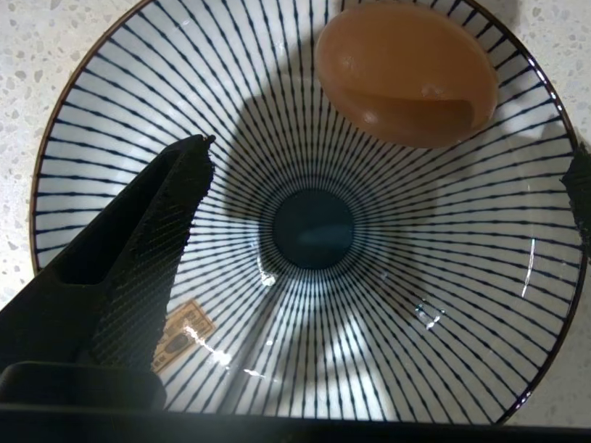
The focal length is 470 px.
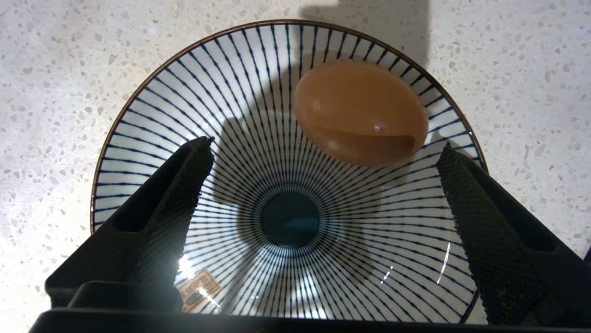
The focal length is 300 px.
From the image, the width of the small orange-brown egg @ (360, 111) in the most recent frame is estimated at 6.0 centimetres.
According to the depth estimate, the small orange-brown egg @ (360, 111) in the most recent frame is 12.0 centimetres from the camera.
